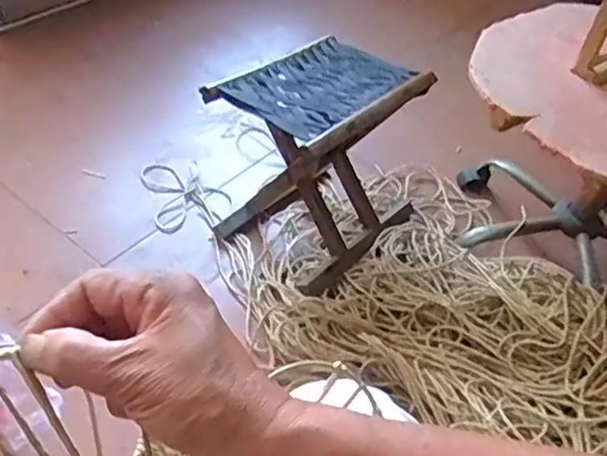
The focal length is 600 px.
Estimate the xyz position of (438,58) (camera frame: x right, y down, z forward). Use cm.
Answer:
(33.3, -41.9, 149.5)

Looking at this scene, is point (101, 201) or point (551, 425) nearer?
point (551, 425)

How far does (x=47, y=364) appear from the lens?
29.8cm

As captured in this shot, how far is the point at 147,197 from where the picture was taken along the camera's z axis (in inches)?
47.55

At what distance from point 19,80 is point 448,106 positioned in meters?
1.04

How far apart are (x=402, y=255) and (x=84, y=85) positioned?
967 mm

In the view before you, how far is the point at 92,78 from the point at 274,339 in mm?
961

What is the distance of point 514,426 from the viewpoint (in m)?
0.86

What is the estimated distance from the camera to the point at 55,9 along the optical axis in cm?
165.3

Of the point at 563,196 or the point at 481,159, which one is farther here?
the point at 481,159

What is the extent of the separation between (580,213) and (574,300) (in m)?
0.25

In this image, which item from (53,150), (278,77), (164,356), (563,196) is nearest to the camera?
(164,356)

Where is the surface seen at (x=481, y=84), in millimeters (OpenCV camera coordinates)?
(262, -211, 892)

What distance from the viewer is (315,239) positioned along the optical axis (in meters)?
1.15

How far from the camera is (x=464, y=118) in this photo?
4.249 ft

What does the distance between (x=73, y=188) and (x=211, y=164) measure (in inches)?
11.24

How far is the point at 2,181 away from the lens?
120.0 centimetres

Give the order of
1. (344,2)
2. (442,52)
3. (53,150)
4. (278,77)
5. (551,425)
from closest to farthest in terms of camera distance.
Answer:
(551,425) < (278,77) < (53,150) < (442,52) < (344,2)

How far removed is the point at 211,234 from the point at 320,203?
231mm

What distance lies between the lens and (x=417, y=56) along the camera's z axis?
5.261 feet

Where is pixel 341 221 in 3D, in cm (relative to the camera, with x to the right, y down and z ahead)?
(7.6, -1.4, 120.5)

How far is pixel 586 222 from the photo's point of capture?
44.16 inches

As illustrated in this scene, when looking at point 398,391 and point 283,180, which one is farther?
point 283,180
